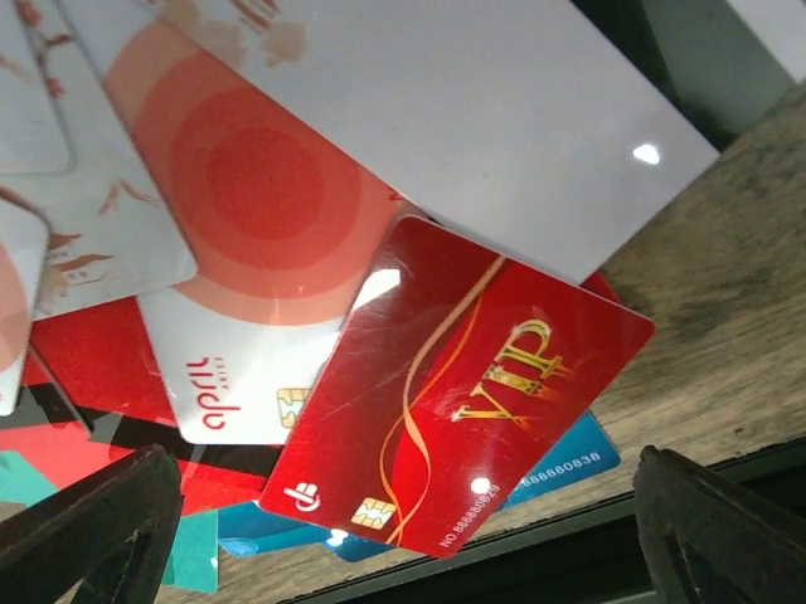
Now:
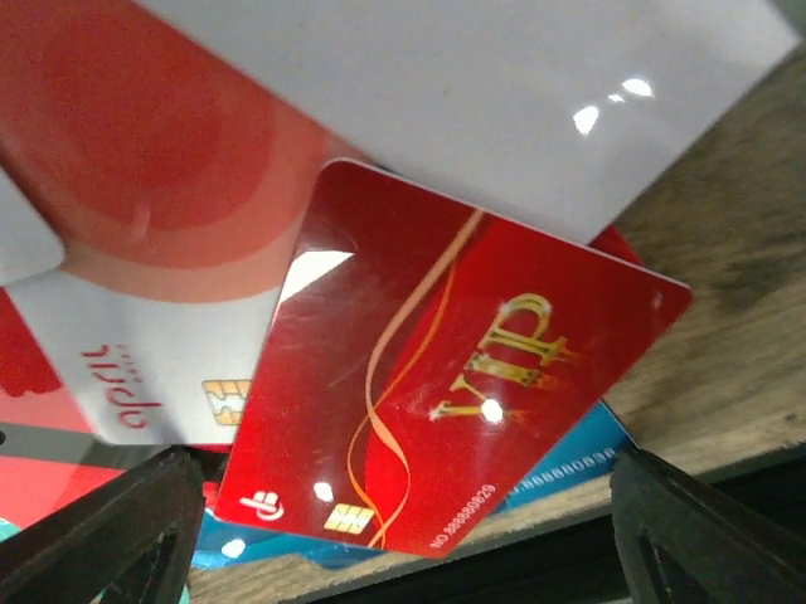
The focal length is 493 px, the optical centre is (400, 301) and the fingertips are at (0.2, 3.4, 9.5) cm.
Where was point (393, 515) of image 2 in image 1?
[411, 510]
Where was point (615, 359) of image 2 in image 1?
[598, 375]
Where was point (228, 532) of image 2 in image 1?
[266, 521]
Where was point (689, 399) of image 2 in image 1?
[658, 412]
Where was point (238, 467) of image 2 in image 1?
[291, 461]
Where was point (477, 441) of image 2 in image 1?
[488, 442]
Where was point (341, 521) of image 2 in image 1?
[367, 515]
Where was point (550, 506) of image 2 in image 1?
[544, 505]
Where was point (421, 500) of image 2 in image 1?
[437, 496]
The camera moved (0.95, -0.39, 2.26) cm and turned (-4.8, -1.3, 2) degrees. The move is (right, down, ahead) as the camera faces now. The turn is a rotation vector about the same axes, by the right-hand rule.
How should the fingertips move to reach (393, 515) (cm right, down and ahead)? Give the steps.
Match in image 1: (411, 510)
Lens distortion: small
Corrected for the turn = (411, 510) rotated by (4.8, 1.3, -2) degrees = (428, 462)
Shift in y = 462 - 515 = -53 px
Pixels from centre = 462 - 301 = 161 px
Depth = (focal length * move down - pixels from centre * move ahead) / shift = (493 * (-0.39) - 161 * 2.26) / (-53) = (-192.27 - 363.86) / (-53) = -556.13 / (-53) = 10.5 cm
Right of the camera = (x - centre x) * depth / focal length = (393 - 400) * 10.5 / 493 = -0.1 cm
Down from the camera = (y - centre y) * depth / focal length = (515 - 301) * 10.5 / 493 = 4.6 cm
From the fingertips = (right, down, depth) - fingertips = (-0.1, 4.6, 10.5) - (0.2, 3.4, 9.5) = (-0.3, 1.2, 1.0) cm
If I closed now, would that point be between the fingertips? maybe
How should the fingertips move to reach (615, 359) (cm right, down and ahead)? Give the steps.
Match in image 1: (598, 375)
Lens distortion: small
Corrected for the turn = (598, 375) rotated by (4.8, 1.3, -2) degrees = (611, 327)
Shift in y = 327 - 359 = -32 px
Pixels from centre = 327 - 301 = 26 px
Depth = (focal length * move down - pixels from centre * move ahead) / shift = (493 * (-0.39) - 26 * 2.26) / (-32) = (-192.27 - 58.76) / (-32) = -251.03 / (-32) = 7.8 cm
Right of the camera = (x - centre x) * depth / focal length = (615 - 400) * 7.8 / 493 = 3.4 cm
Down from the camera = (y - centre y) * depth / focal length = (359 - 301) * 7.8 / 493 = 0.9 cm
From the fingertips = (right, down, depth) - fingertips = (3.4, 0.9, 7.8) - (0.2, 3.4, 9.5) = (3.2, -2.5, -1.7) cm
If I closed now, would that point be between the fingertips? no
